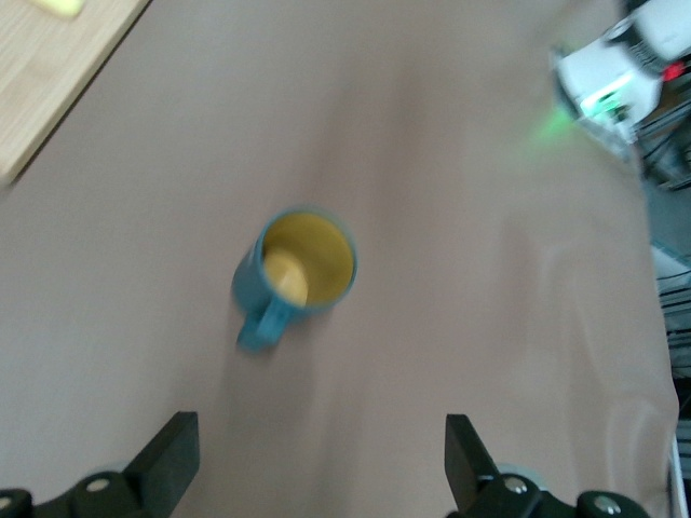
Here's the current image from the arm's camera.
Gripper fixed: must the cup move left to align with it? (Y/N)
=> N
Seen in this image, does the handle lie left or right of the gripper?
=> left
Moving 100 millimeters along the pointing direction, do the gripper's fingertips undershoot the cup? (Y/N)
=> Y
